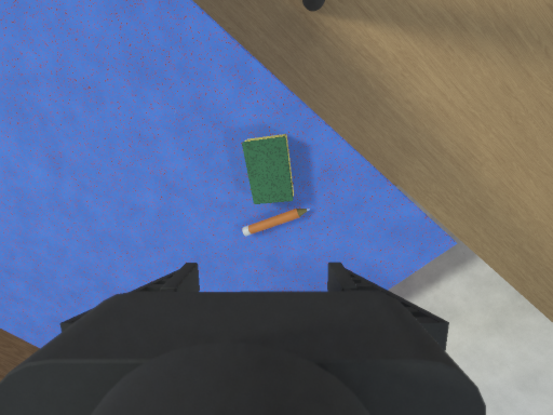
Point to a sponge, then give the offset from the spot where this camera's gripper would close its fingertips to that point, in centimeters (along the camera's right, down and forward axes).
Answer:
(269, 169), offset (-0.3, -10.4, 24.0)

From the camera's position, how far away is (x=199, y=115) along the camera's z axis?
38.8cm

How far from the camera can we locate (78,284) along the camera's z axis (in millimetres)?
593

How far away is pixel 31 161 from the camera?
458mm

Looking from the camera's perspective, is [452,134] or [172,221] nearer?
[172,221]

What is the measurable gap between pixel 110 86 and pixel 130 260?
365mm

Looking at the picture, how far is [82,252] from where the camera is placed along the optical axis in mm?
545

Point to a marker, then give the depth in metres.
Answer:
(273, 221), 0.437 metres

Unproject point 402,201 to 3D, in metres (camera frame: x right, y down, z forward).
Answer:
(0.223, -0.011, 0.413)

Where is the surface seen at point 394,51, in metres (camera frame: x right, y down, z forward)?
(0.468, -0.617, 0.920)

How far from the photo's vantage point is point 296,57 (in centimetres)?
96.4

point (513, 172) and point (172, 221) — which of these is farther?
point (513, 172)

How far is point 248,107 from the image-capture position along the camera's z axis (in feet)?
1.230

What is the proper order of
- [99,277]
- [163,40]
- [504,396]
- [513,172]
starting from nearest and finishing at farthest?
[163,40] < [504,396] < [99,277] < [513,172]

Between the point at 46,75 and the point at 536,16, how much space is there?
1464mm

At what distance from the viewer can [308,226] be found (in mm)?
454

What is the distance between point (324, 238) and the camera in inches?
18.15

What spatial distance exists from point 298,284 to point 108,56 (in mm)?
536

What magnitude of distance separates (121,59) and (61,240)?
43.4cm
